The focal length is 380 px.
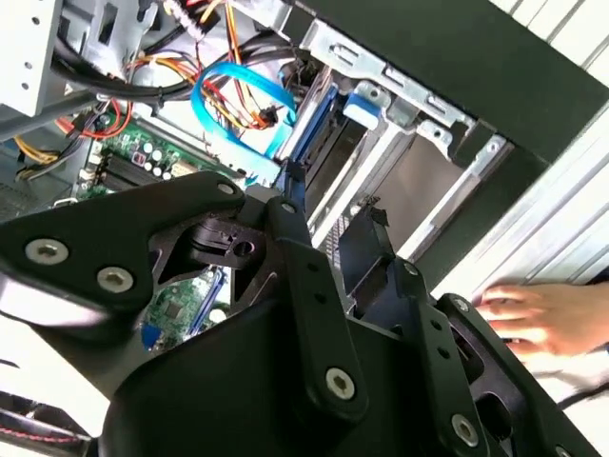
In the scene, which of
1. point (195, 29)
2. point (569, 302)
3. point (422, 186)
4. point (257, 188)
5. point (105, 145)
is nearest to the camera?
point (257, 188)

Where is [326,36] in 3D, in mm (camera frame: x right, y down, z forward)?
(10, -78, 153)

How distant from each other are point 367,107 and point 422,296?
0.10 m

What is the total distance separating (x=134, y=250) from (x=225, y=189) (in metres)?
0.04

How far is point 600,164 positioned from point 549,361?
20.6 cm

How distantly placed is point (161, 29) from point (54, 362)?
1.042ft

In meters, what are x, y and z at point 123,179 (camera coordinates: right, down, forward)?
(-0.171, -0.045, 0.356)

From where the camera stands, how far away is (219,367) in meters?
0.07

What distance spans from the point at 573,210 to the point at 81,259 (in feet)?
1.43

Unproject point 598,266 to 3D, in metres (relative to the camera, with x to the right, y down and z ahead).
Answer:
(0.320, 0.043, 0.405)

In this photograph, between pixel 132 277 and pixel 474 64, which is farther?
pixel 474 64

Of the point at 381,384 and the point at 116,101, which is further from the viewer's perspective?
the point at 116,101

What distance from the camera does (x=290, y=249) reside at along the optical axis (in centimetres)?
9.4

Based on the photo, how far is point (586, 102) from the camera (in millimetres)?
156

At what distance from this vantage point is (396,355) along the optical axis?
8.6 centimetres

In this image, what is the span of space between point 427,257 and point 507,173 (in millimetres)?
55

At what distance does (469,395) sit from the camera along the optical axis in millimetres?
77

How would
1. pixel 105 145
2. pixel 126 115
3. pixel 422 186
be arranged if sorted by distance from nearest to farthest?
1. pixel 422 186
2. pixel 126 115
3. pixel 105 145

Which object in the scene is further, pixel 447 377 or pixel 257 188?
pixel 257 188

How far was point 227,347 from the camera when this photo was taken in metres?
0.07

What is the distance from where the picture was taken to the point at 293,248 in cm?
9.5

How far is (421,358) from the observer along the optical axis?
8.2 centimetres

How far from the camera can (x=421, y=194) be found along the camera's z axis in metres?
0.27
